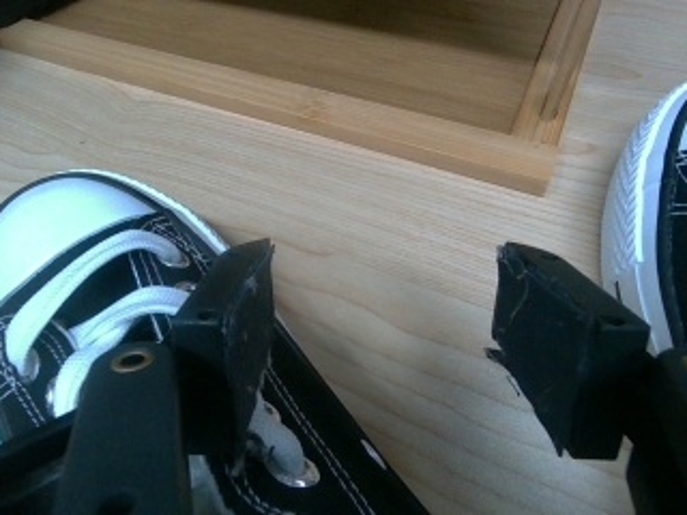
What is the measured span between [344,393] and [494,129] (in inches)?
5.30

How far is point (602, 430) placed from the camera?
75mm

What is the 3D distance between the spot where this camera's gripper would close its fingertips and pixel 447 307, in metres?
0.07

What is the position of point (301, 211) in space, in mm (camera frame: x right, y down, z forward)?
(-18, -20, 199)

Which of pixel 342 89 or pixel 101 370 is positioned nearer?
pixel 101 370

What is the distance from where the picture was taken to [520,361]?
92 mm

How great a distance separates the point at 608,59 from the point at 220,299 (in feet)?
0.82

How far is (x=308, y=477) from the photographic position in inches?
3.71

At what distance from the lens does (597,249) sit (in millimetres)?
179

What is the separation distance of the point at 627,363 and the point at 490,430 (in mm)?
86

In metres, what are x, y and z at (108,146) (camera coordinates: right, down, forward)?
(-0.116, -0.055, 0.229)

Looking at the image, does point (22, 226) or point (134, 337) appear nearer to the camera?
point (134, 337)

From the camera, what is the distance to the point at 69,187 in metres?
0.15

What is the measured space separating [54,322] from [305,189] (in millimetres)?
111

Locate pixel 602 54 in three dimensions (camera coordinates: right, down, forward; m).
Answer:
(0.133, -0.105, 0.240)

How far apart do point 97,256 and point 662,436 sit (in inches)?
5.22

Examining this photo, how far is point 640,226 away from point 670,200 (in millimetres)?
11

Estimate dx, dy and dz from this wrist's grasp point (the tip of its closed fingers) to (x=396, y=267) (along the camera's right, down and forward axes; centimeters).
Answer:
(1.3, -0.3, 6.8)

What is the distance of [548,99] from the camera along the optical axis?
0.21 meters

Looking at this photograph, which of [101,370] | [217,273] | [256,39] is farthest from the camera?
[256,39]

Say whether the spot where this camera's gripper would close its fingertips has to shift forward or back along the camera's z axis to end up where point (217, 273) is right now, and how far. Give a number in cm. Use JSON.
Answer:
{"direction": "back", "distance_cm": 2.5}

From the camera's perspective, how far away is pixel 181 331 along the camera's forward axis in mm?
70

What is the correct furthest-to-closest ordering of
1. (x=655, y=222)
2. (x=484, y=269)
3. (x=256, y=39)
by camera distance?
(x=256, y=39), (x=484, y=269), (x=655, y=222)

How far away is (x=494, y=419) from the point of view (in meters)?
0.15

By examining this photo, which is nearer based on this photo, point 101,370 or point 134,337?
point 101,370

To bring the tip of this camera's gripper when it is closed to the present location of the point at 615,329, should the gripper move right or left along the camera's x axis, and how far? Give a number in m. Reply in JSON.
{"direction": "right", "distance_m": 0.032}

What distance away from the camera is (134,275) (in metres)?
0.13
